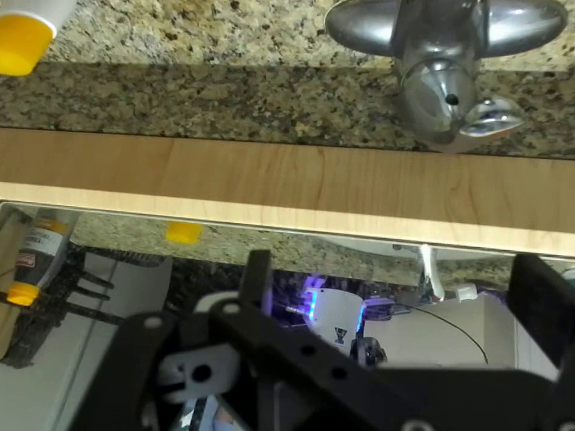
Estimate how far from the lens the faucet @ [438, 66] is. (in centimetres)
25.5
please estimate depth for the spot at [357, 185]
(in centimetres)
30.9
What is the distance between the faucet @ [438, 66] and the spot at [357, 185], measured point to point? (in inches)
3.7
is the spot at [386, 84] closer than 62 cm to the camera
Yes
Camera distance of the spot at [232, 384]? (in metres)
0.117
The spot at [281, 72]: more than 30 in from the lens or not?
No
